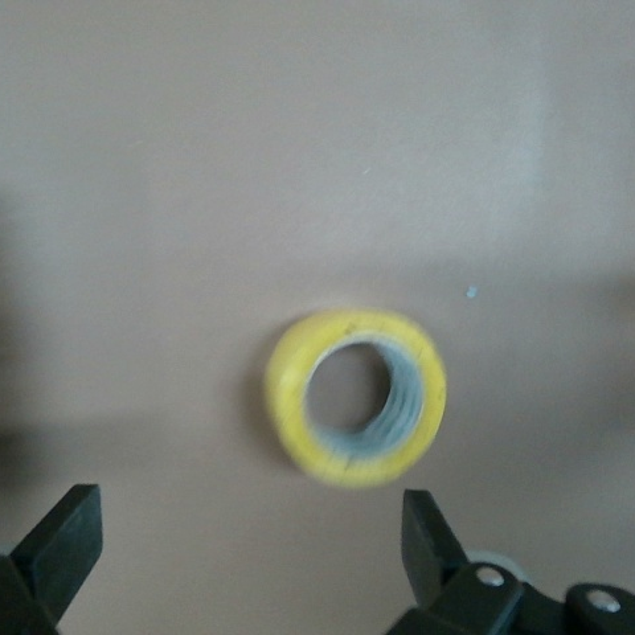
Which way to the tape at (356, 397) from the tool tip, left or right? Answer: Right
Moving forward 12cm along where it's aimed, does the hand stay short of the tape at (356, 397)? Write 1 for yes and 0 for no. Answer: 1
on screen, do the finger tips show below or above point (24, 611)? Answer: Above
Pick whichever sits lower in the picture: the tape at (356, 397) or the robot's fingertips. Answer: The robot's fingertips
